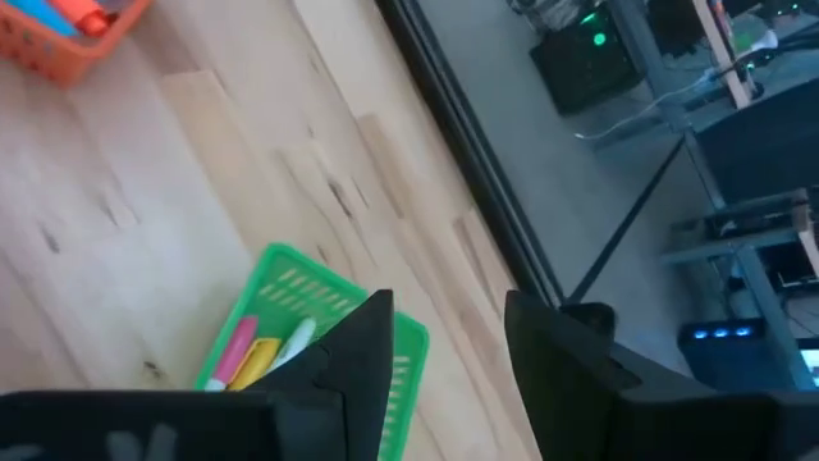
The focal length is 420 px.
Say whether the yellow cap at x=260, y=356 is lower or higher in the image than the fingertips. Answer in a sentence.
The yellow cap at x=260, y=356 is lower in the image.
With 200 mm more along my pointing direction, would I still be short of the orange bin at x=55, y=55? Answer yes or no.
No.
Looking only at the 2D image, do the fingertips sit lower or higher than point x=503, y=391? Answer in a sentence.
The fingertips are higher in the 2D image.
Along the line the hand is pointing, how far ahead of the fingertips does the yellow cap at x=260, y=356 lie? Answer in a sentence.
Depth-wise, along the approach, the yellow cap at x=260, y=356 lies in front of the fingers by 92 mm.
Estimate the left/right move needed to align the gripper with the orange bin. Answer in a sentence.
To line the gripper up with the orange bin, it needs to move 166 mm to the left.
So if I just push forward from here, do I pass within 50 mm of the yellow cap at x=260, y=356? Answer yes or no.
No.
